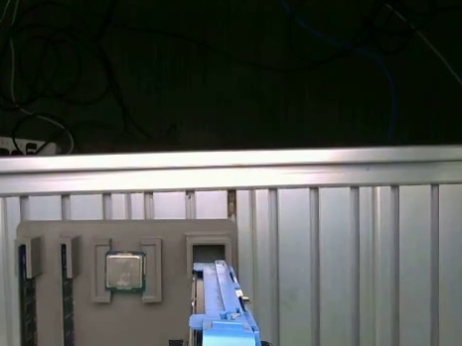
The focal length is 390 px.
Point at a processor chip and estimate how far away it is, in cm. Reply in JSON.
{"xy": [123, 273], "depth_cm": 35.9}
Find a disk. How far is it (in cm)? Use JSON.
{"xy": [221, 297], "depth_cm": 17.7}
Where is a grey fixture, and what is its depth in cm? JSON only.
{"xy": [81, 340], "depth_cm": 37.3}
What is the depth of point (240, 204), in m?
0.380
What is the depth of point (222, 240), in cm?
34.6
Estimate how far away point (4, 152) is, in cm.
117.4
